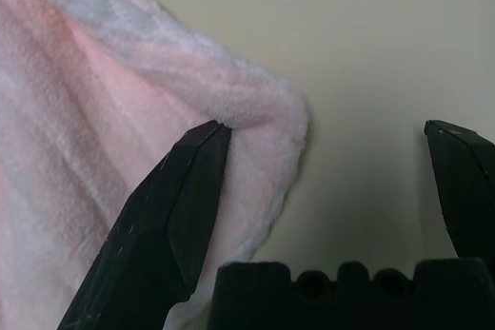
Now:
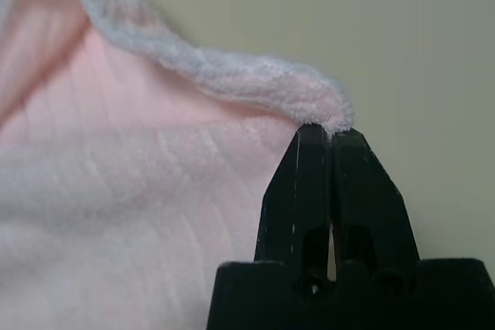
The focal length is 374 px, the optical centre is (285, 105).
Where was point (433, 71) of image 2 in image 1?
out of view
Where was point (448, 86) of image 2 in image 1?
out of view
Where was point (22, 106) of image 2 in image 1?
out of view
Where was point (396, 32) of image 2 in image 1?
out of view
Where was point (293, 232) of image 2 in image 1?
on the gripper
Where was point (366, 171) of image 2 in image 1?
on the gripper
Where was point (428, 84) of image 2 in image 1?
out of view
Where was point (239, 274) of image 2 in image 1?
on the gripper
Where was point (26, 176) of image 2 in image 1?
out of view
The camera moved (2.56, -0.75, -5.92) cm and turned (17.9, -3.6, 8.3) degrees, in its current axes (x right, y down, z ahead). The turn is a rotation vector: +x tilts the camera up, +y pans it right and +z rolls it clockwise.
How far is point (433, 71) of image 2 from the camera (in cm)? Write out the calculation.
In image 1: out of view, so can't triangulate
Depth by eye ≈ 23.6 cm
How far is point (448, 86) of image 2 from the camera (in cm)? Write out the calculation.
In image 1: out of view, so can't triangulate
Depth by eye ≈ 23.2 cm
